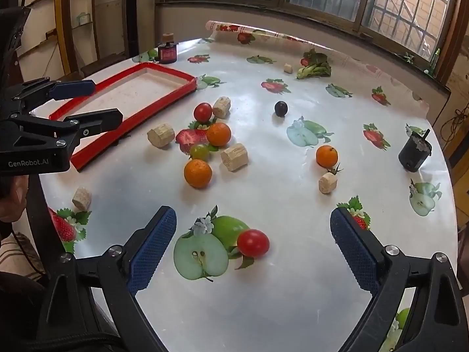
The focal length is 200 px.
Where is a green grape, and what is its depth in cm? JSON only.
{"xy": [199, 152], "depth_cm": 26.5}
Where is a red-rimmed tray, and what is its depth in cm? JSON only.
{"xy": [178, 80], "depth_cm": 42.4}
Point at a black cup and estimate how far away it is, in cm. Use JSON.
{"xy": [414, 152], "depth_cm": 30.2}
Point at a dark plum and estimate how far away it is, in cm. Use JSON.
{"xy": [280, 108], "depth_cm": 37.1}
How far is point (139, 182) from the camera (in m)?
0.237
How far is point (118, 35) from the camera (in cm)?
161.4
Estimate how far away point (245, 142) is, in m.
0.318
